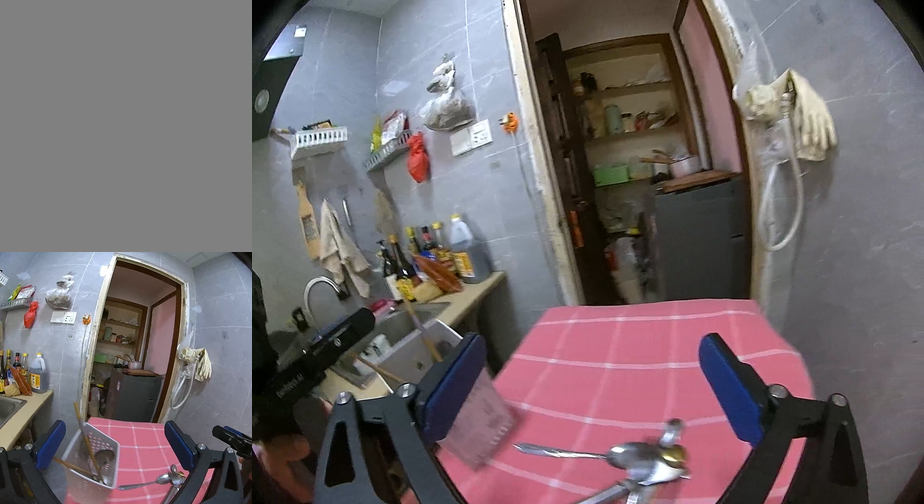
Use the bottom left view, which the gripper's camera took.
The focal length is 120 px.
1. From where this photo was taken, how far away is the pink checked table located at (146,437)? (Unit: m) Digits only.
0.440
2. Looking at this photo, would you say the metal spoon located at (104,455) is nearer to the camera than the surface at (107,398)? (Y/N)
Y
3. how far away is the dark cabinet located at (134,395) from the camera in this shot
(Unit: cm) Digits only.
130.7
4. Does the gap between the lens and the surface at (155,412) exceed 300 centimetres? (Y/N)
N
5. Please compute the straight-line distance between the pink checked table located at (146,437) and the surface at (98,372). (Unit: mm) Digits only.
1754
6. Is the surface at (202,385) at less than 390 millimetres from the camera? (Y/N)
N
